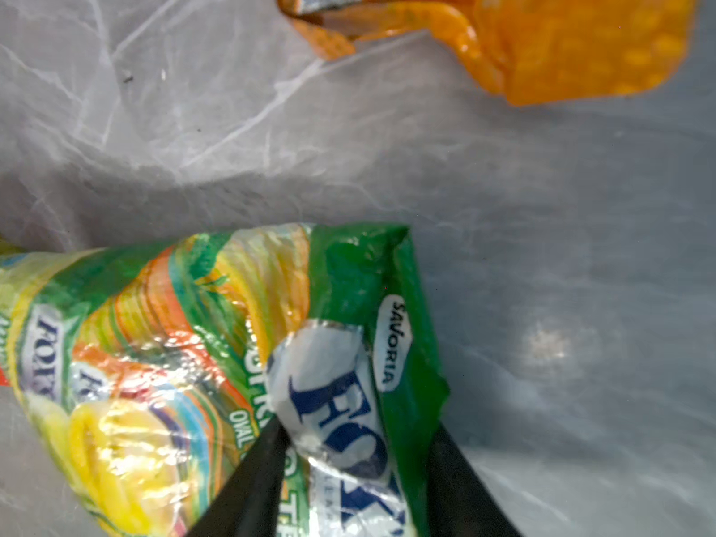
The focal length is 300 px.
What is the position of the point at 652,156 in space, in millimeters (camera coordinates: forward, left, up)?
(66, -64, 23)

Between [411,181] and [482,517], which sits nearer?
[482,517]

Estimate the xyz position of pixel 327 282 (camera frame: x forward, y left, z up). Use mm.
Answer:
(70, 7, -3)

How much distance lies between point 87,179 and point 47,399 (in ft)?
0.243

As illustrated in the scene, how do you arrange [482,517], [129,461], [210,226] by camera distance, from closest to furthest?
[482,517], [129,461], [210,226]

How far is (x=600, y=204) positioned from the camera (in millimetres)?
71

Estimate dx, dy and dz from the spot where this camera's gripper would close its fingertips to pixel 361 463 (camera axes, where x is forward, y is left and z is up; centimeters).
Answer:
(-2.6, -0.3, 0.7)

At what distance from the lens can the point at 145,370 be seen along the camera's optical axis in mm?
77

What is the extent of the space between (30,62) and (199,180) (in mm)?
78

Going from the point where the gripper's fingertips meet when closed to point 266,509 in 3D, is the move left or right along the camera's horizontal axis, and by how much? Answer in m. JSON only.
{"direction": "left", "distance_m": 0.019}

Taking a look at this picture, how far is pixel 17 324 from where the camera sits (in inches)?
3.32

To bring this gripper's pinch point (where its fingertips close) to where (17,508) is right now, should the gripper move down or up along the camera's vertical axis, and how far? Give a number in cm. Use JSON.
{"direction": "down", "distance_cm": 11.0}

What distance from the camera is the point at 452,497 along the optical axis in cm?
6.6

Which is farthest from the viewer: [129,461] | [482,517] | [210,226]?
[210,226]

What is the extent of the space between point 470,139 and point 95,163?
0.427 ft

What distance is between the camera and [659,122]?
6.4 centimetres

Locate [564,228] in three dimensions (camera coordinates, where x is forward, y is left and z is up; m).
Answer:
(0.075, -0.051, 0.009)

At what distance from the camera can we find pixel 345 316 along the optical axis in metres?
0.068

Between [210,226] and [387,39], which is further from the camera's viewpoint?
[210,226]

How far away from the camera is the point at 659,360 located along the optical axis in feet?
0.254

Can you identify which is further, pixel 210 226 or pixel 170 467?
pixel 210 226

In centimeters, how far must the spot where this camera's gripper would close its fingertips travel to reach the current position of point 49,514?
25.0

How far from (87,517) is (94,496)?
0.158m

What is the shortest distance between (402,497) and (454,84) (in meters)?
0.092

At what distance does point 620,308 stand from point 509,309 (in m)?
0.025

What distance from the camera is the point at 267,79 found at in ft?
0.275

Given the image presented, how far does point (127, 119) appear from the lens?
0.100 metres
